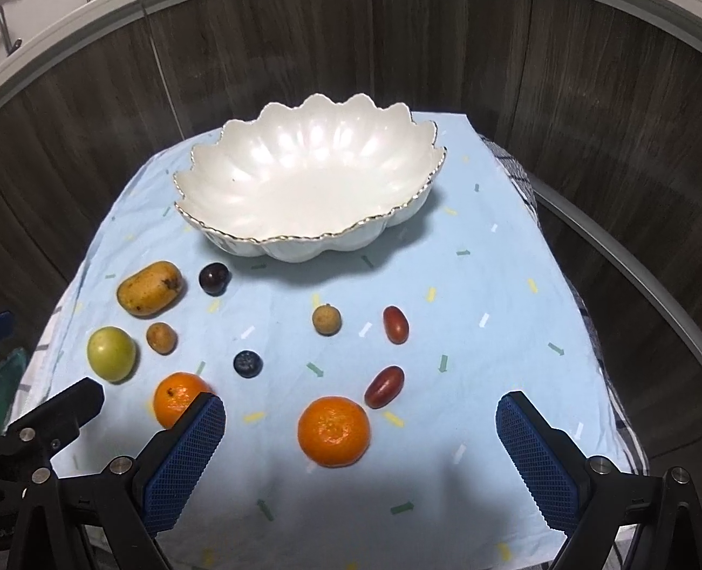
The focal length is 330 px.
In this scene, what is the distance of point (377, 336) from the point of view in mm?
253

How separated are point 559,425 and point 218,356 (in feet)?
0.88

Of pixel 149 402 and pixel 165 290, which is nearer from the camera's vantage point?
pixel 149 402

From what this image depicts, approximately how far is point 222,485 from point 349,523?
91 mm

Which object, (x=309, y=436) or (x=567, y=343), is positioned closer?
(x=309, y=436)

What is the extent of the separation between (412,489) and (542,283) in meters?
0.21

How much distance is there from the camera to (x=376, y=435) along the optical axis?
20.4 centimetres

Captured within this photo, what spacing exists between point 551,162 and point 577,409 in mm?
374

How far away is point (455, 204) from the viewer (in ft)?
1.12

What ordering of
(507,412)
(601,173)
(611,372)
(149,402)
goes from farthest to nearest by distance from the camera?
(611,372)
(601,173)
(149,402)
(507,412)

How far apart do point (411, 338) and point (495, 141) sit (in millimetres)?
417

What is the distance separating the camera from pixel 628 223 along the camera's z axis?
1.079ft

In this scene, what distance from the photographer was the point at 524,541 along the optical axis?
5.45 inches

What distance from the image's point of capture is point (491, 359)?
22.9 centimetres

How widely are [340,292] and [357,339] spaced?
4.9cm

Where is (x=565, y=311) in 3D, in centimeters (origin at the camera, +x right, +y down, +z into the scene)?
(18.4, 2.2, 24.2)

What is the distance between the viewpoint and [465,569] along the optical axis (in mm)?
133

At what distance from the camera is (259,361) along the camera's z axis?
24.0 centimetres

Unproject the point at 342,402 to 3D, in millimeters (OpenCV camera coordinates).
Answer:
(-5, 71, 193)

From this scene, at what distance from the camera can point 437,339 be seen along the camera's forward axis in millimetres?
246

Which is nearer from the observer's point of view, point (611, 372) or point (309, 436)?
point (309, 436)

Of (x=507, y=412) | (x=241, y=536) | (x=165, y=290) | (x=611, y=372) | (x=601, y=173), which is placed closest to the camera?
(x=507, y=412)

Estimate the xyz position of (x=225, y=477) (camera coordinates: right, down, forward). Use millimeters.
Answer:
(-88, 132, 189)
